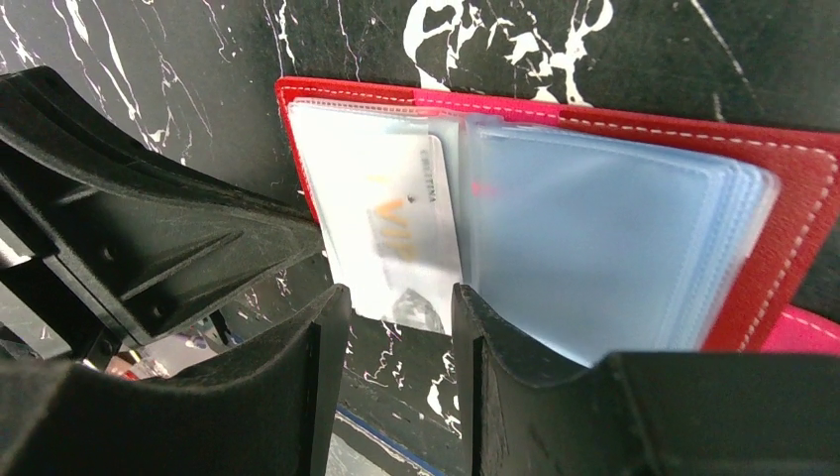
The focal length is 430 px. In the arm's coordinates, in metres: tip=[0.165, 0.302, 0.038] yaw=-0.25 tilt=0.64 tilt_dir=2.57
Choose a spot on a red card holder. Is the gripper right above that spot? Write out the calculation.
Red card holder: at (797, 154)
Spot straight below the gripper: (425, 266)
Gap right in the picture ≈ 0.084 m
Gap up in the picture ≈ 0.068 m
Picture right, in the arm's axes = (cos(yaw), sin(yaw)) = (cos(-0.25), sin(-0.25)) = (0.969, -0.247)
Picture up, in the arm's axes = (-sin(yaw), cos(yaw)) = (0.247, 0.969)
Move = gap right × picture right + gap up × picture up = 0.084 × (0.969, -0.247) + 0.068 × (0.247, 0.969) = (0.098, 0.045) m
Goal = tip + move = (0.165, 0.302) + (0.098, 0.045) = (0.263, 0.347) m
Length of the move = √(0.098² + 0.045²) = 0.108 m
Lined up (within 0.02 m)? 0.108 ≥ 0.02, so no
